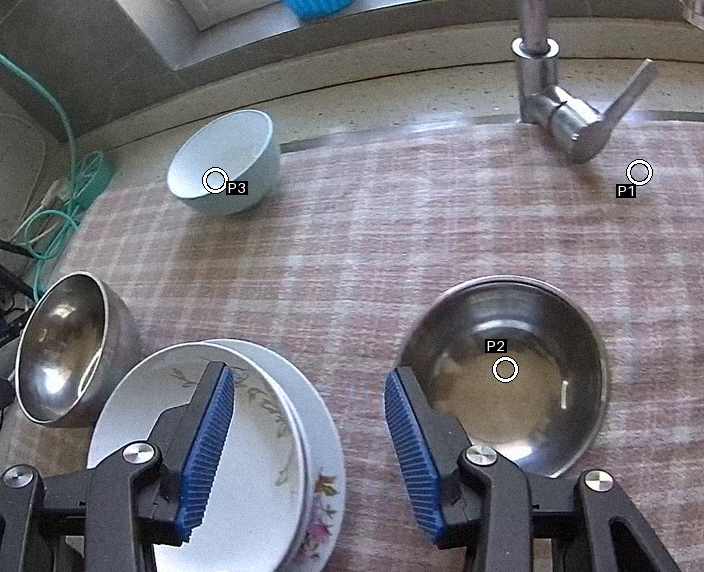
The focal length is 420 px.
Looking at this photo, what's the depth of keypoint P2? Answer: 22.2 cm
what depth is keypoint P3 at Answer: 37.6 cm
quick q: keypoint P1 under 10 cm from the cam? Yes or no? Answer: no
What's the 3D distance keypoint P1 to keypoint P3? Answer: 37.9 cm
